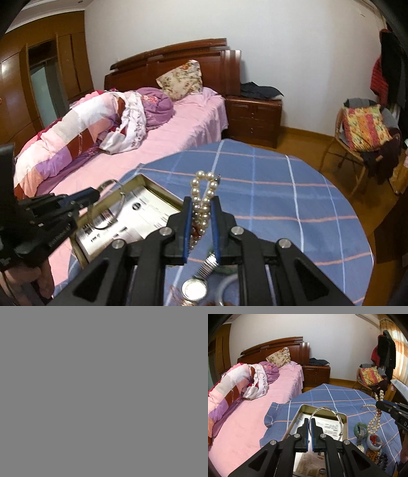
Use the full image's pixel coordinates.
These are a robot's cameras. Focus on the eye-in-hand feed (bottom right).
<question>Between the pink bed at (x=252, y=424) and the wristwatch at (x=360, y=447), how far is it? I need it in m. Answer in JSON.</question>
<answer>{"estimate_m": 0.549}</answer>
<question>From where the camera is, is the pink bed at (x=252, y=424) the more distant one compared to the spot at (x=278, y=421)? Answer in JSON.</question>
<answer>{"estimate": true}</answer>
<question>Work out which of the spot at (x=341, y=345) and the wristwatch at (x=360, y=447) is closer to the camera. Answer in JSON.</question>
<answer>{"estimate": "wristwatch at (x=360, y=447)"}</answer>
<question>Looking at this photo, what's the depth of the spot at (x=281, y=344)? I need it in m. Answer in JSON.</question>
<answer>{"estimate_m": 1.194}</answer>
<question>Length of the straight line joining the spot at (x=281, y=344) and the open metal tin at (x=343, y=415)? I need it in m. Answer in JSON.</question>
<answer>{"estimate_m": 1.667}</answer>
<question>Please tell me whether the spot at (x=277, y=339) or the open metal tin at (x=343, y=415) is farther from the camera. Answer in JSON.</question>
<answer>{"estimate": "spot at (x=277, y=339)"}</answer>
<question>Between the spot at (x=357, y=409) and the spot at (x=359, y=363), which is at greater depth? Answer in JSON.</question>
<answer>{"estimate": "spot at (x=359, y=363)"}</answer>
<question>What distance separates the spot at (x=335, y=423) from the camera? I need it in m. Answer in JSON.</question>
<answer>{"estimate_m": 0.236}</answer>
